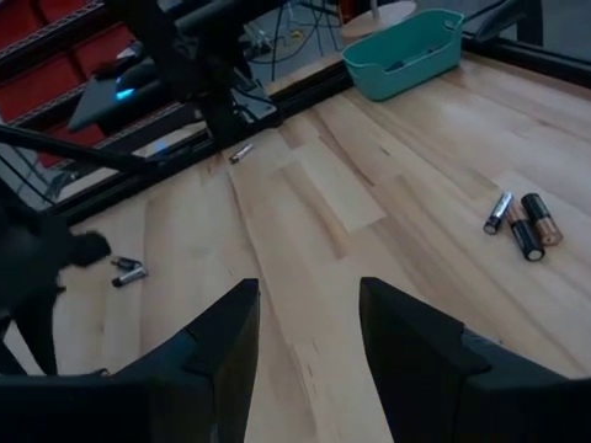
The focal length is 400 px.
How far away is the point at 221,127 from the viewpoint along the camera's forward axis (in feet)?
2.041

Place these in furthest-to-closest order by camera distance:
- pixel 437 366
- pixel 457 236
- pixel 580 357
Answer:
pixel 457 236 > pixel 580 357 > pixel 437 366

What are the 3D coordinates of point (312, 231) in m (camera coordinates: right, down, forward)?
(0.016, 0.011, 0.415)

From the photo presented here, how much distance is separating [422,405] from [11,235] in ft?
0.922

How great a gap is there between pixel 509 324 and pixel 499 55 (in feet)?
1.325

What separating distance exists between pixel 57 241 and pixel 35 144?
0.369 meters

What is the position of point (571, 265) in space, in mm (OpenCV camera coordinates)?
(194, 31, 294)

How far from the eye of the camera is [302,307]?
1.135ft

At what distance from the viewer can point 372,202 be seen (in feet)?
1.368

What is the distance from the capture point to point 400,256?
35.1cm

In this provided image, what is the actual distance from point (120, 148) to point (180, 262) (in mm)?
576

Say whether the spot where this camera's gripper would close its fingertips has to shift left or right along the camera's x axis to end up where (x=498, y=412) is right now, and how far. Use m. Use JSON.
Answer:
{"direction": "right", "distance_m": 0.023}

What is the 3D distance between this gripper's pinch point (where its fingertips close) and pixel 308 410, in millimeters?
200

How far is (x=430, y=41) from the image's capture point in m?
0.612

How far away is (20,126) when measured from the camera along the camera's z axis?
2277 millimetres

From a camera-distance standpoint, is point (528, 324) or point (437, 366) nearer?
point (437, 366)

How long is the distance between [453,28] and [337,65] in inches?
7.40

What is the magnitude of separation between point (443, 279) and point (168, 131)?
29.12 inches

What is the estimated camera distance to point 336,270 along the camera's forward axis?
36.5 centimetres

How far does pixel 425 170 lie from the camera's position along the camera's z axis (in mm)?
427

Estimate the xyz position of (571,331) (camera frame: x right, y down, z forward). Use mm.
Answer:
(172, 69, 260)

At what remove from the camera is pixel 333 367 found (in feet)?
0.968

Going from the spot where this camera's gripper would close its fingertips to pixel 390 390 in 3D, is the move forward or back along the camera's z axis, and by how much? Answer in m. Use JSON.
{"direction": "back", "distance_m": 0.024}

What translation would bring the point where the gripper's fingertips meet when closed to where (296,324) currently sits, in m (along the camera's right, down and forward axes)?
(-0.003, 0.067, 0.225)

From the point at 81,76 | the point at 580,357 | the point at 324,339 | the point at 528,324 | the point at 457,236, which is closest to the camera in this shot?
the point at 580,357

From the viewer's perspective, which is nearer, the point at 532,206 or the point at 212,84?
the point at 532,206

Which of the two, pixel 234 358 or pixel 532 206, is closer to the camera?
pixel 234 358
